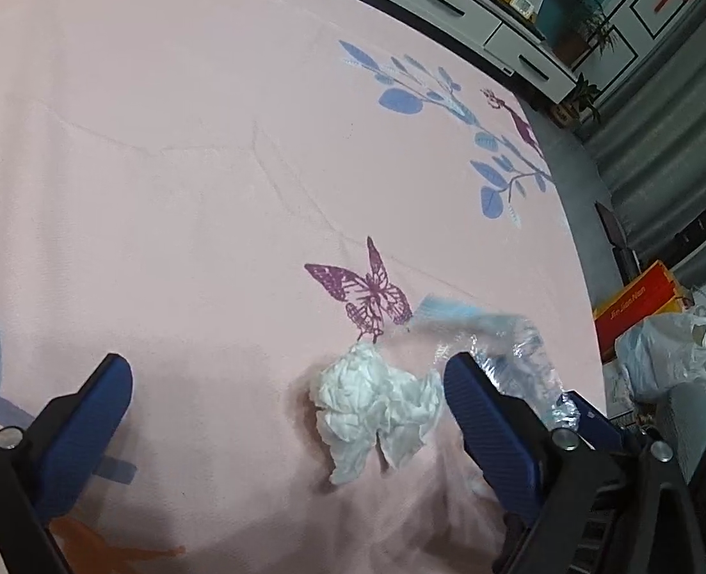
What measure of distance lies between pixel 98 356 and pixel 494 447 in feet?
0.43

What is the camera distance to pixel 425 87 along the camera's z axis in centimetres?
34.2

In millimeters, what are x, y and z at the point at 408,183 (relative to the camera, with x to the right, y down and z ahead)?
(38, -67, 253)

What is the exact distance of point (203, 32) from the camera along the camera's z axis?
22.3 centimetres

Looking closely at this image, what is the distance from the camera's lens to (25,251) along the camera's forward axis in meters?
0.12

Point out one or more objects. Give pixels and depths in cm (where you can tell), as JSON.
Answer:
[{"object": "red carton", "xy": [635, 307]}, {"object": "crumpled white tissue", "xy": [376, 406], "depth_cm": 14.0}, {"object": "pink bedsheet", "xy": [174, 125], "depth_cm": 17.7}, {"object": "white plastic sack", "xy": [673, 355]}]

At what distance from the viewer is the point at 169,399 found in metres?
0.13

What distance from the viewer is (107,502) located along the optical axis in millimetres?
100

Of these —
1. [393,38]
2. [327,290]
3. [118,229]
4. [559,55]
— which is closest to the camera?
[118,229]

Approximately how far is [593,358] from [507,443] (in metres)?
0.28

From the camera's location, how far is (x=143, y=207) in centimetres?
15.2

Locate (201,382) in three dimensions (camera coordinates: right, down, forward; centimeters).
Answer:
(-5.5, 3.7, 13.7)

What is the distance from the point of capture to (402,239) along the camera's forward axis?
0.23 metres

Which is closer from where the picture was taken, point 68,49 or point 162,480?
point 162,480

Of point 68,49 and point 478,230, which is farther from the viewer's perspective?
point 478,230

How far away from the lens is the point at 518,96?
1867 millimetres

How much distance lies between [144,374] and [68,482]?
6.8 cm

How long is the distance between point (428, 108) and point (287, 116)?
0.16 m
